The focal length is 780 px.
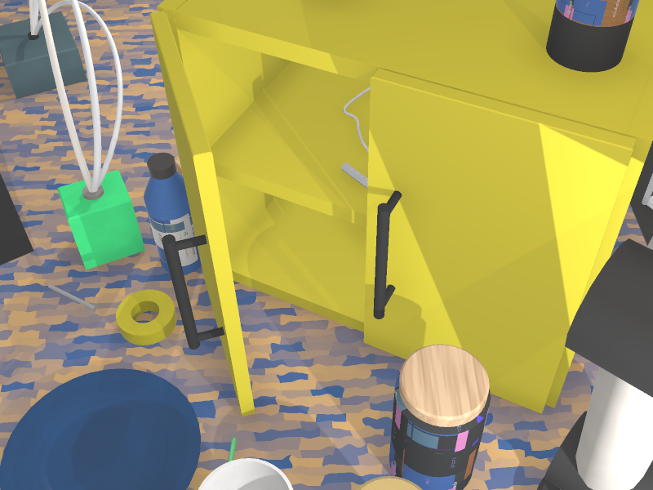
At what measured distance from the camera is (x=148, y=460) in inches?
30.60

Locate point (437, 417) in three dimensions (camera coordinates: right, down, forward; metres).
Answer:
(0.091, 0.142, 0.641)

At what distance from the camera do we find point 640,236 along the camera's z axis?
0.976m

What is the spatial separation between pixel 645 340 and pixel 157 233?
2.066 ft

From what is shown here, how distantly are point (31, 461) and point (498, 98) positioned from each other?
0.562m

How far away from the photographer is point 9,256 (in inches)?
30.74

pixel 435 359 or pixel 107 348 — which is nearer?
pixel 435 359

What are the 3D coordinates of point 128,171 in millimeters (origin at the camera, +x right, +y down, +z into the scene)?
(-273, -101, 1078)

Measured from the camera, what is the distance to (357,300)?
89.2cm

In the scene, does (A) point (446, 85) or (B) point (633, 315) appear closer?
(B) point (633, 315)

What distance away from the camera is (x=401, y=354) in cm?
85.1

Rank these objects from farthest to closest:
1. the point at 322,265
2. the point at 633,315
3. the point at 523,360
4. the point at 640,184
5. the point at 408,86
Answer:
the point at 640,184
the point at 322,265
the point at 523,360
the point at 408,86
the point at 633,315

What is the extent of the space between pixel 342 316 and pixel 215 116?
0.262 metres

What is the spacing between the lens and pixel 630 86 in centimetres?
59.7

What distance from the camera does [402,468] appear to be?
727 mm

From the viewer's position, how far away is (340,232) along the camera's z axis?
96.7cm

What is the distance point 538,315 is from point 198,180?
13.21 inches

